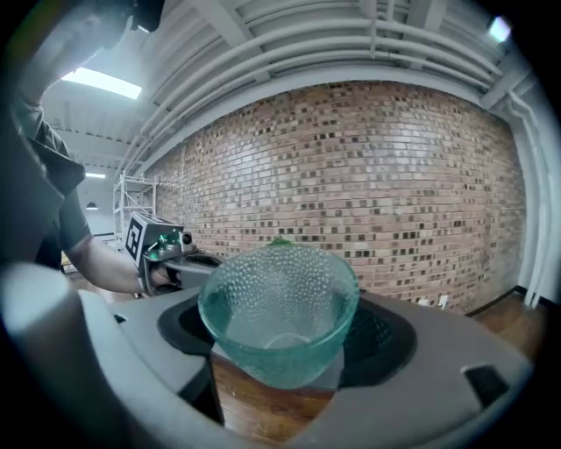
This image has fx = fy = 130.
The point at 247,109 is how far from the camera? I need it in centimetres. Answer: Its depth is about 109.6 centimetres.
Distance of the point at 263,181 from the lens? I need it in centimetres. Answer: I'd estimate 107.2 centimetres.
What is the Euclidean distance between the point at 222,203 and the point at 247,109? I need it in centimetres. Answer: Looks like 101.2 centimetres.
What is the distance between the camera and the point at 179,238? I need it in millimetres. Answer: 188 millimetres or so.
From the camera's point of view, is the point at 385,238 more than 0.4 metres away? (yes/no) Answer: Yes
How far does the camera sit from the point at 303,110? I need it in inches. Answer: Close to 36.1 inches.
